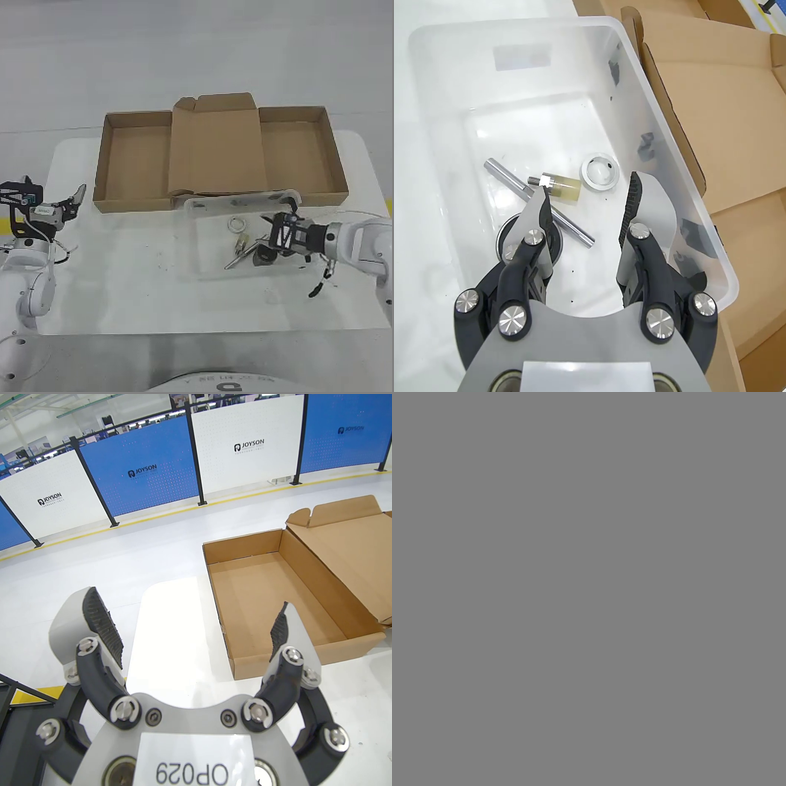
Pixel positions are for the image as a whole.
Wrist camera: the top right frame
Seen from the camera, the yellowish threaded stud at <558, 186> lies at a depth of twenty-four centimetres.
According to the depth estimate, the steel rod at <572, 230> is twenty-four centimetres from the camera.
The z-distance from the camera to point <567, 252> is twenty-four centimetres.
